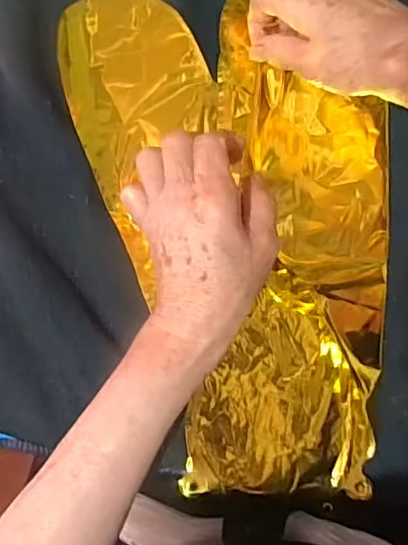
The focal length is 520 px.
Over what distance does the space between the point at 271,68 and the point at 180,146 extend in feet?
0.354

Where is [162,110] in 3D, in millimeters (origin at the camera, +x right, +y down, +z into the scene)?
(-32, -120, 384)

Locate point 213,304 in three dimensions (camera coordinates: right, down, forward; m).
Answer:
(0.005, 0.019, 0.315)

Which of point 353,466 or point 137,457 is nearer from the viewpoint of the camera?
point 137,457

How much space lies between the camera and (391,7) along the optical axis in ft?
1.013

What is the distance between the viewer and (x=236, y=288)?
0.316m

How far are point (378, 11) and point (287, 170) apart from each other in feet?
0.395

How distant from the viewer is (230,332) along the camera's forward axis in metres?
0.322

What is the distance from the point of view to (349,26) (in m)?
0.312

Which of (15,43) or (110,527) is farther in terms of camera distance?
(15,43)

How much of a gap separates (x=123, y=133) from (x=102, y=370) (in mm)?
170

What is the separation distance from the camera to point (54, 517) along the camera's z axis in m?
0.301

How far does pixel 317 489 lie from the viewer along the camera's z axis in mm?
364

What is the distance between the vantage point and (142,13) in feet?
1.260

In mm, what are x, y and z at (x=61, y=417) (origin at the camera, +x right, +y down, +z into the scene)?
(-98, 99, 358)

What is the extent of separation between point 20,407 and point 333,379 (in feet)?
0.712

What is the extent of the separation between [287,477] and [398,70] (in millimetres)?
266

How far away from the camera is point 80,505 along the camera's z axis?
30.2 centimetres

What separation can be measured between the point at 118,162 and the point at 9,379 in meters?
0.171

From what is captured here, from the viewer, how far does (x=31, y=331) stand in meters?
0.362
